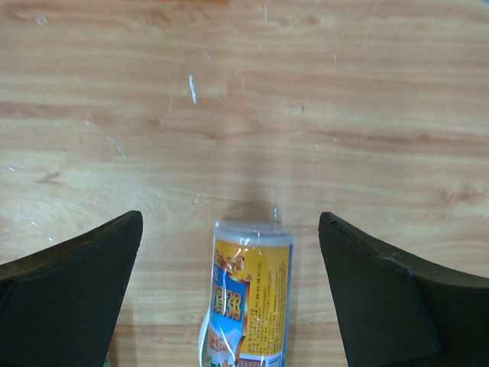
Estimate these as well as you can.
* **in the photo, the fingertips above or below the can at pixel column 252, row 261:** above
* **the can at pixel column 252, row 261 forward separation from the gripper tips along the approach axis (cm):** 1.5
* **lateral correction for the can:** right
